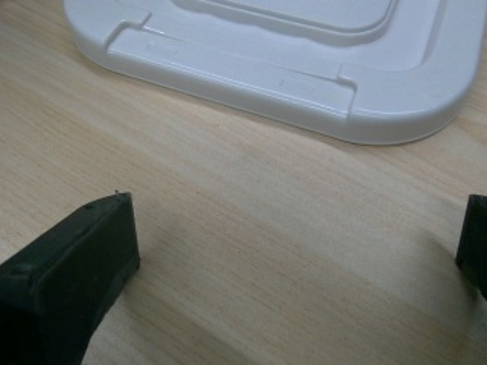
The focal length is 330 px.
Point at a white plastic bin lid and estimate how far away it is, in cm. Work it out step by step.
Location: (353, 69)
Opposite edges: (119, 72), (475, 72)
Span in the image = 475 - 119 = 356 px
Real span: about 13.1 cm
Distance = focal length * real span / span in the image = 330 * 13.1 / 356 = 12.1 cm
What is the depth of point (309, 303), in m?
0.09
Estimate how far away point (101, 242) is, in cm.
6.6
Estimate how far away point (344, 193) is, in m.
0.11
